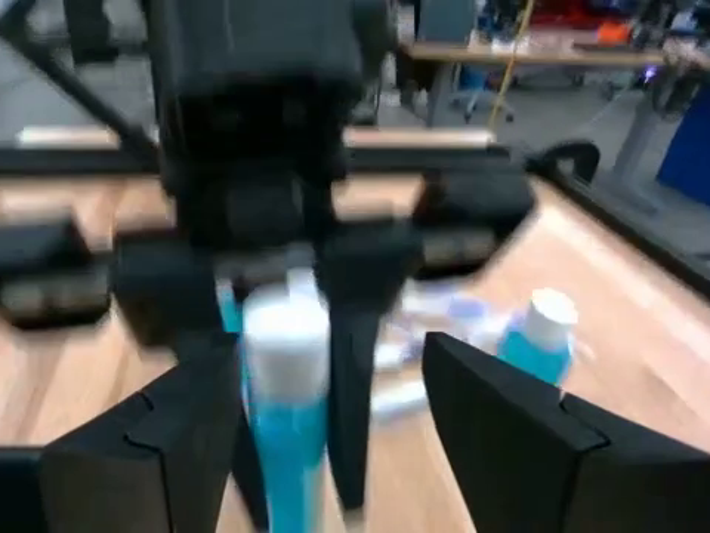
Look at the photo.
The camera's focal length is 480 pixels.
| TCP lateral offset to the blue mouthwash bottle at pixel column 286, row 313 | 1.1 cm to the left. |
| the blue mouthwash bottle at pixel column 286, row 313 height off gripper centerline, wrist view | 0.5 cm up. |
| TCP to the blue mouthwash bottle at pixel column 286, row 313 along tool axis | 0.9 cm. |
